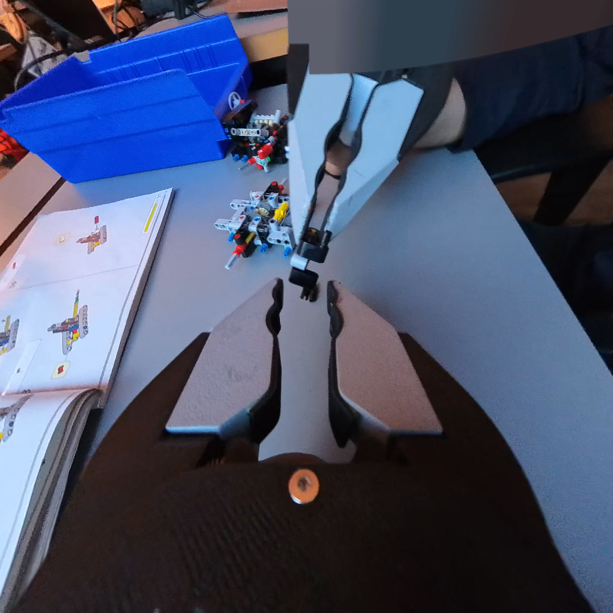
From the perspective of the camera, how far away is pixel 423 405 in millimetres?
69

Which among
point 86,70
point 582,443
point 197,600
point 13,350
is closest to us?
point 197,600

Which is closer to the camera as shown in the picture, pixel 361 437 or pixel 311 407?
pixel 361 437

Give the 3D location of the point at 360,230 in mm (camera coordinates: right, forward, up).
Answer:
(50, 241, 72)

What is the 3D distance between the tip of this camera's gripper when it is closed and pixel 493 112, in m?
0.281

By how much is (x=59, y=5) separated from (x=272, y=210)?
2.695 ft

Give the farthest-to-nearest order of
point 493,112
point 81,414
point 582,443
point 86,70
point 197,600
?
point 86,70
point 493,112
point 81,414
point 582,443
point 197,600

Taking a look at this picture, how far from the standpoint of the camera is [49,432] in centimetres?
16.0

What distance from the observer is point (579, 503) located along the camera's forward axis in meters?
0.121

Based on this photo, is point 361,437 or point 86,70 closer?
point 361,437

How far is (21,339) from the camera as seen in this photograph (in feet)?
0.787

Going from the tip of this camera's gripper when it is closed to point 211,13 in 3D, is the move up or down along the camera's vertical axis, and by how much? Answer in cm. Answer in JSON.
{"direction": "up", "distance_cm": 63.1}

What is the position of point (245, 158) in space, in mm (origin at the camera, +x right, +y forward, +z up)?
(-80, 340, 196)

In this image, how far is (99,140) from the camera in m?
0.343

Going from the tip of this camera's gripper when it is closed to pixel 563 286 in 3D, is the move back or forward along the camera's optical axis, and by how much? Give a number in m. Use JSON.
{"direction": "forward", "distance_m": 0.116}

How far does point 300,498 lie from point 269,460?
0.122 meters

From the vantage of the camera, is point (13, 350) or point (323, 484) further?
point (13, 350)

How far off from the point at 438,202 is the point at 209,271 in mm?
227

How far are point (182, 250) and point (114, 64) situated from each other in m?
0.423

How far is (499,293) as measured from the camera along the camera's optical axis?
0.183 m

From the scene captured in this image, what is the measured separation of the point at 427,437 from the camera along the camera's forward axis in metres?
0.062

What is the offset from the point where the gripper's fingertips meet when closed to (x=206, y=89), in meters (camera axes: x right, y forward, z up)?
(-0.173, 0.294, 0.361)

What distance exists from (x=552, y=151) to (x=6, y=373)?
0.577 meters

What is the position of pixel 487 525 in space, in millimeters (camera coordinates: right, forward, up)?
(32, 45, -39)

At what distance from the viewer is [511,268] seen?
0.192m

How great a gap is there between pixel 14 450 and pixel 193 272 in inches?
6.70

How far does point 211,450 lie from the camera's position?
0.200 feet
